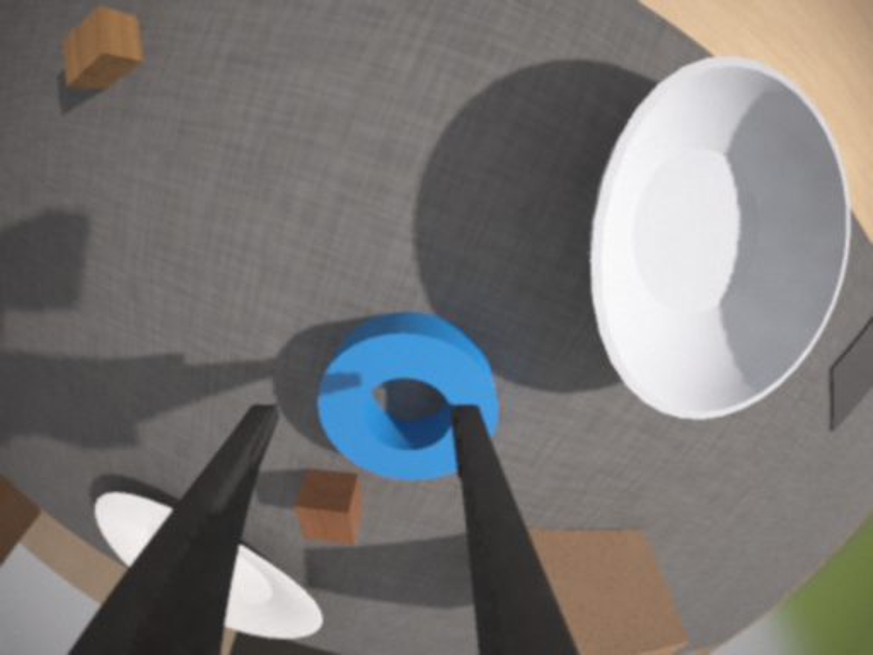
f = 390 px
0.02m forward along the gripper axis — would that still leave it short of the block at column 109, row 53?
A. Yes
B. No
A
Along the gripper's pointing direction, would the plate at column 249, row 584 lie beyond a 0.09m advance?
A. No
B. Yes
A
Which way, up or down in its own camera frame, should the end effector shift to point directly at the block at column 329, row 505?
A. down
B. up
A
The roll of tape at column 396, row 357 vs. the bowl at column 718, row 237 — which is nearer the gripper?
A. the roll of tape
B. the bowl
A
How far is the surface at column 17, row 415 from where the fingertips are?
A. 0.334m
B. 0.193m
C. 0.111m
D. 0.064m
A
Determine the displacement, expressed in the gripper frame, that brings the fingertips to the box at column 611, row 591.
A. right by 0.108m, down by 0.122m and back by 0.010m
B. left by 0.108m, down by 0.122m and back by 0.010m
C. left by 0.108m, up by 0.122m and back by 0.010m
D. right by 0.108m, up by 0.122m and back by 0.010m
A
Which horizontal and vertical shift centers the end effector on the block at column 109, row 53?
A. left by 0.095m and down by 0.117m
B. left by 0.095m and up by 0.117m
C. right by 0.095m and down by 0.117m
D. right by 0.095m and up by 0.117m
B
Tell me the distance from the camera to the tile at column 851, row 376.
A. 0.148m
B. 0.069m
A
